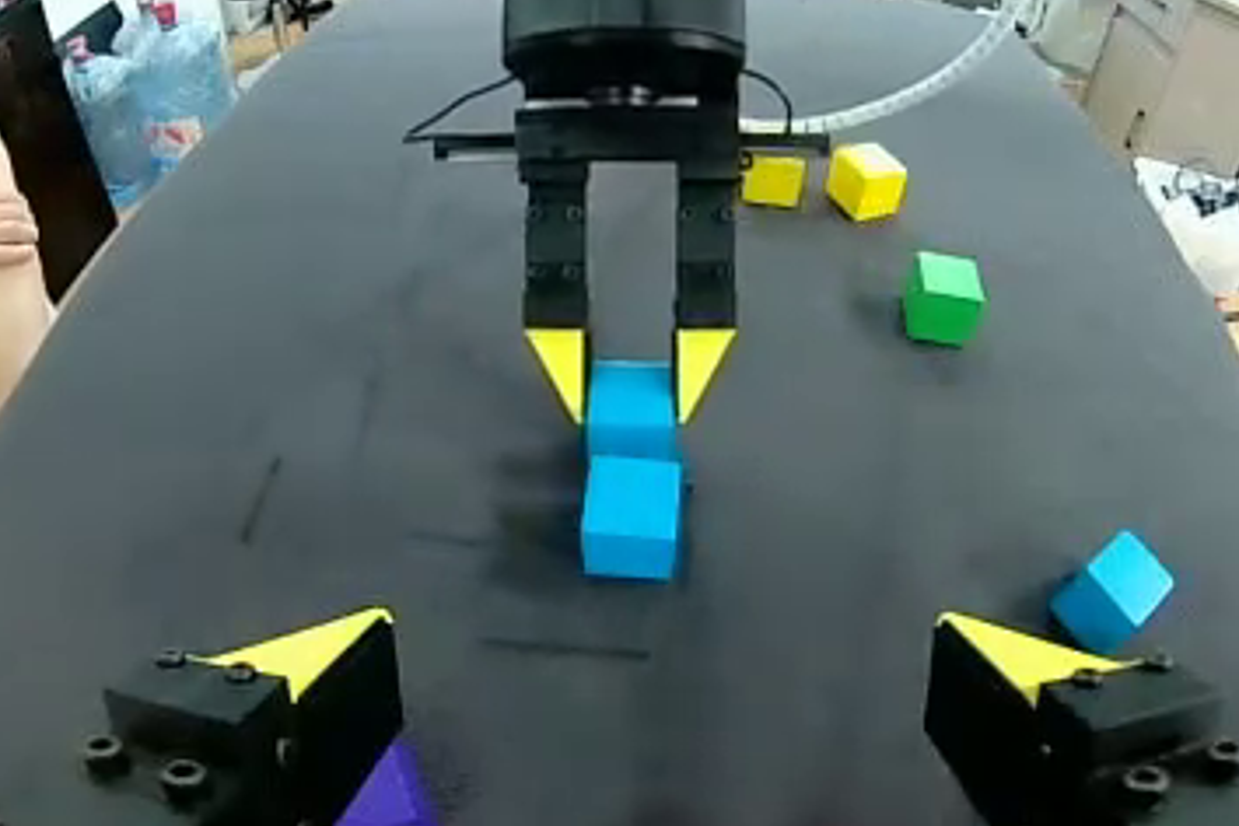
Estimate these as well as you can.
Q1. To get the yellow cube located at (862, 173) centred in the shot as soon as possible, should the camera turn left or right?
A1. Right.

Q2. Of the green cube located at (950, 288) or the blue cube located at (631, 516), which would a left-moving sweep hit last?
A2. The blue cube.

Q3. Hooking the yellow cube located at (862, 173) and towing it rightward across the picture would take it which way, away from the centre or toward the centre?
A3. Away from the centre.

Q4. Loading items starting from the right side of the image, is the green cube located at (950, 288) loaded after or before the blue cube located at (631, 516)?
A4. Before.

